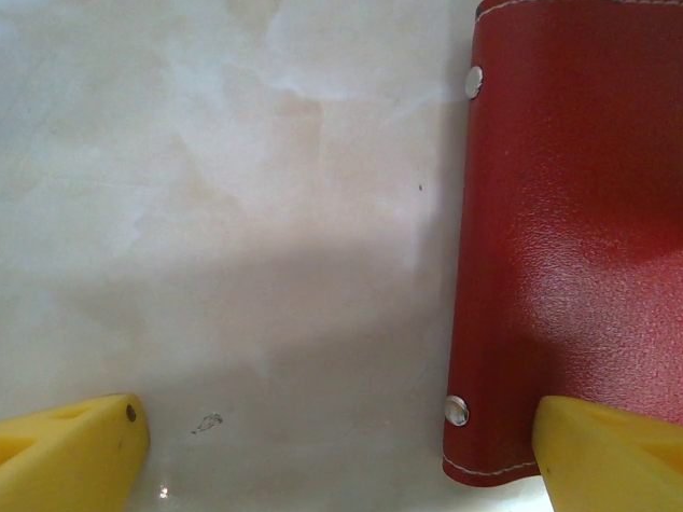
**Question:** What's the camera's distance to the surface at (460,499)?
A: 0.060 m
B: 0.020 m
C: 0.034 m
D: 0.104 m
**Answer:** D

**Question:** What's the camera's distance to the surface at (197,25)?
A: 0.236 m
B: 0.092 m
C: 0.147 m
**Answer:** B

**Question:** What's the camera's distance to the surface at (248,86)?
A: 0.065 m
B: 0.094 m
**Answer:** B

